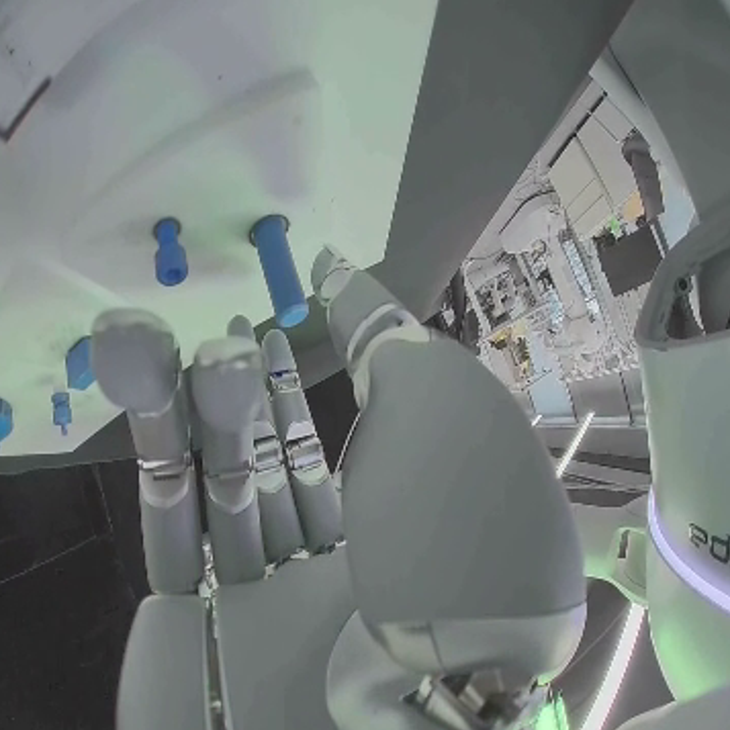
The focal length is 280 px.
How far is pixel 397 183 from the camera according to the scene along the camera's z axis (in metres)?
0.162

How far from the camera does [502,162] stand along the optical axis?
191 millimetres

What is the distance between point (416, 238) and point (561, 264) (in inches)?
116.72

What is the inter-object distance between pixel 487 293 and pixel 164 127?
3608mm

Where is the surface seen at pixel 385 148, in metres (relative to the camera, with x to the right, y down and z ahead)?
(0.011, -0.092, 0.130)

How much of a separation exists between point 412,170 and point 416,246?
0.106 meters

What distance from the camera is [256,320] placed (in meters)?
0.216

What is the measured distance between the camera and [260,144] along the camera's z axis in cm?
9.1

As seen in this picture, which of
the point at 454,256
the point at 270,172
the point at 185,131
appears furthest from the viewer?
the point at 454,256

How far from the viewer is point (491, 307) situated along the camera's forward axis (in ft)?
10.552

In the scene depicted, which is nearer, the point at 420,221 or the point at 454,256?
the point at 420,221

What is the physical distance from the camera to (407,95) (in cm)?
10.5

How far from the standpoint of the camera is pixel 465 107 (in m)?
0.125

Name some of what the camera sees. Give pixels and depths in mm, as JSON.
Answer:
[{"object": "peg", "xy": [279, 266], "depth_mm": 121}]

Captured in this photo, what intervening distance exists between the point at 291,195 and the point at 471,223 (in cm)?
22.0

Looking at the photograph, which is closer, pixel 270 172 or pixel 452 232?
pixel 270 172

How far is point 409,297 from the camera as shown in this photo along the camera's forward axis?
15.82 inches

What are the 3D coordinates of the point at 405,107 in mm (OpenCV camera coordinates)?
(20, -100, 111)
